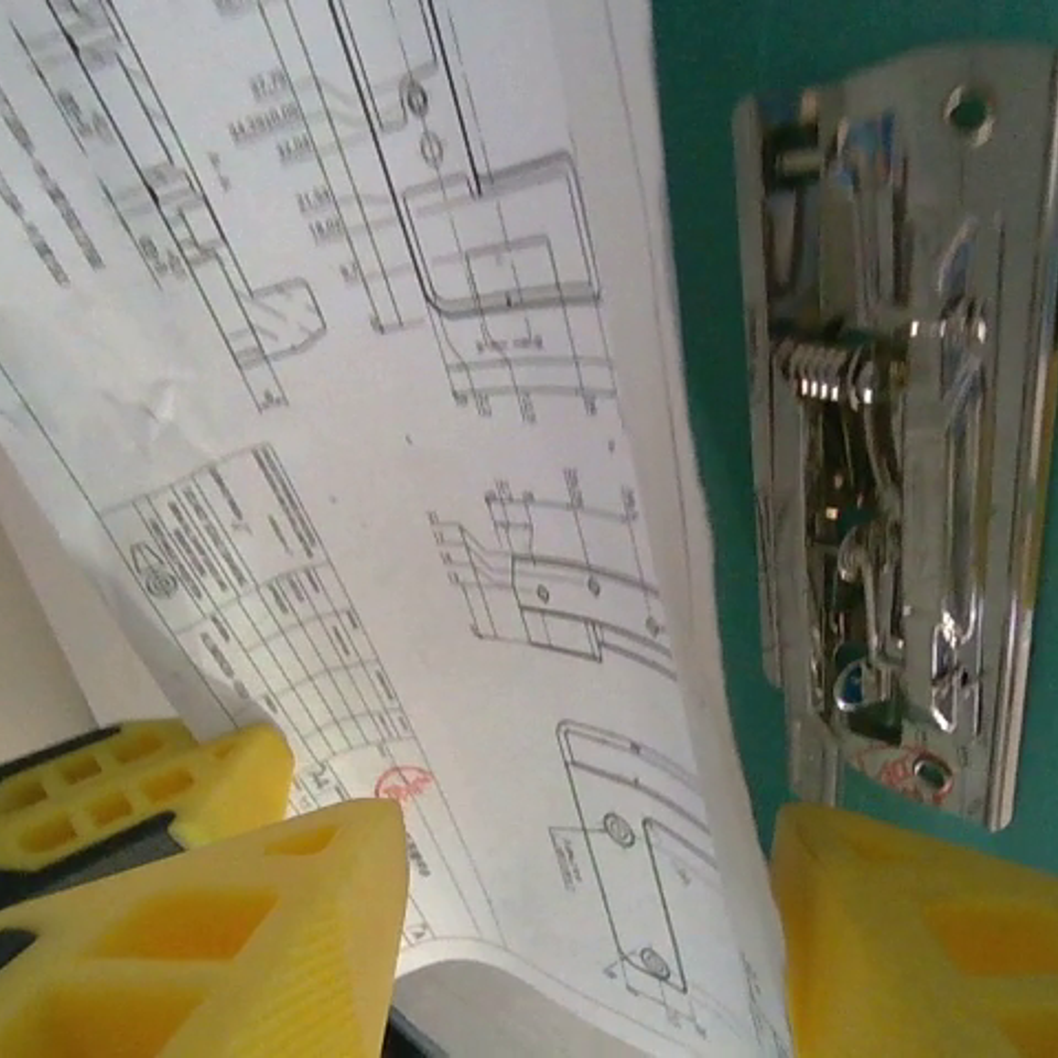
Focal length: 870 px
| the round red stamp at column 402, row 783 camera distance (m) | 0.22 |
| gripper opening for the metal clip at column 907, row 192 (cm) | 4 |
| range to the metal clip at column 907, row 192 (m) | 0.10 |
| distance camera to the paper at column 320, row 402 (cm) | 17 |
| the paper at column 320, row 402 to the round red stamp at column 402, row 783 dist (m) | 0.10 |
